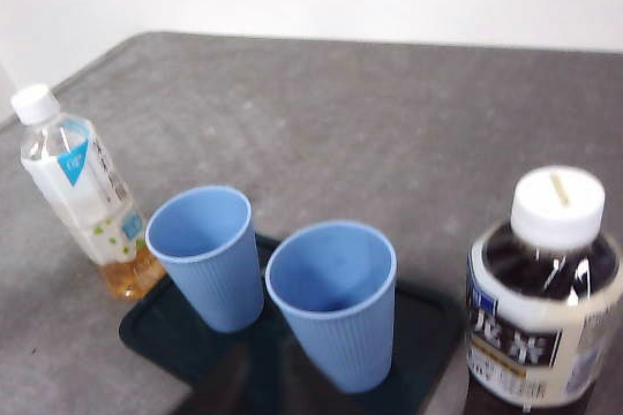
The forward offset of the white cap at pixel x=560, y=198 from the gripper's fingertips along the gripper's axis is 3.5 inches.
In the gripper's forward direction, the gap from the tips to the black tray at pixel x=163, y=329 measures 11.8 inches.
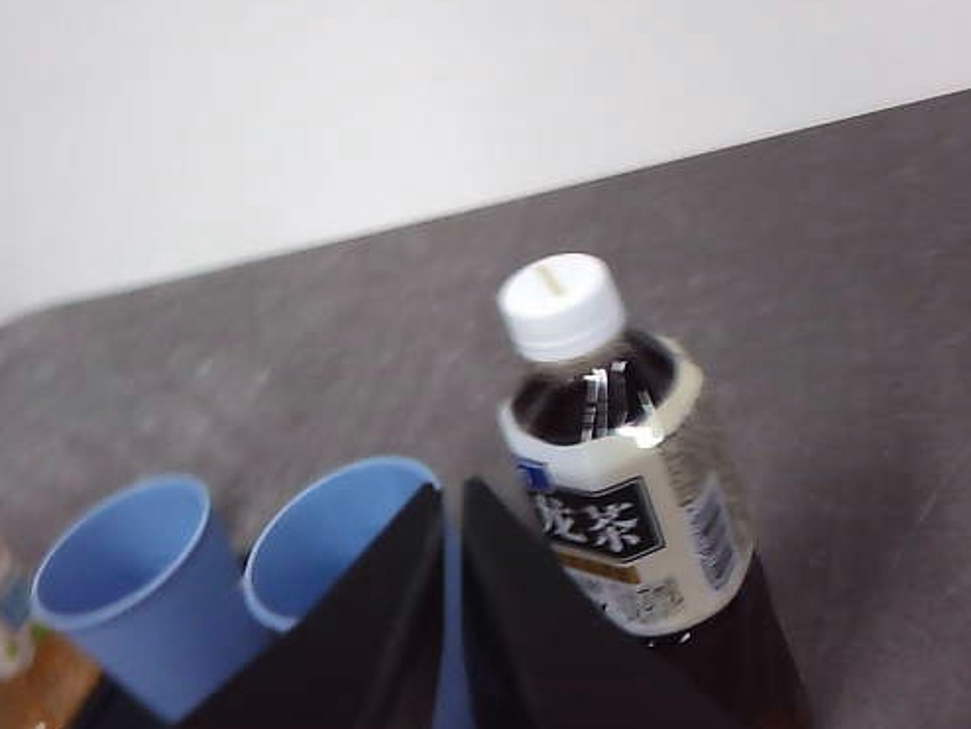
The forward offset of the white cap at pixel x=561, y=305 from the gripper's fingertips along the gripper's axis is 4.7 inches.
In the gripper's forward direction, the gap from the tips to the dark tea bottle measures 4.2 inches.
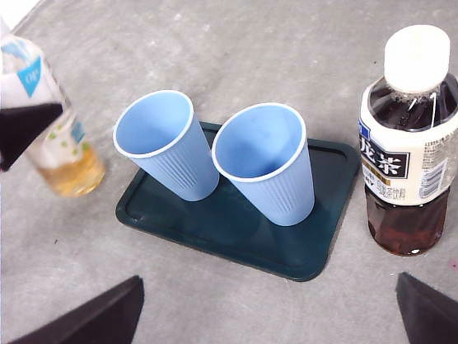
The forward offset of the black tray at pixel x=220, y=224 from the gripper's fingertips along the gripper's axis is 10.4 inches.
In the gripper's forward direction, the gap from the tips to the dark tea bottle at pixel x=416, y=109 measures 3.8 inches.
